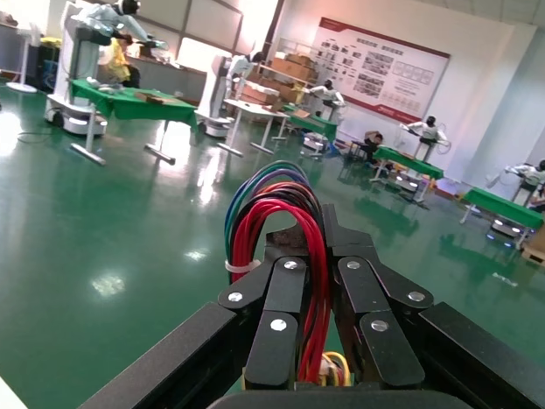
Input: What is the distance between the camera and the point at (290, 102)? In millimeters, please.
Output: ~8664 millimeters
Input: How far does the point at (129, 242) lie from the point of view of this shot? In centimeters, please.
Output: ~272.8 centimeters
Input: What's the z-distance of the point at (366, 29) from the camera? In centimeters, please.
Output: ~799.7 centimeters
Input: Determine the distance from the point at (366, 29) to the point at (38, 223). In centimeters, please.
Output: ~749.7 centimeters
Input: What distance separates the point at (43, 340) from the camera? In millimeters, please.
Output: ~1780 millimeters
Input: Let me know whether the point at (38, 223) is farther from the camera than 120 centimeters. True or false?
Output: true
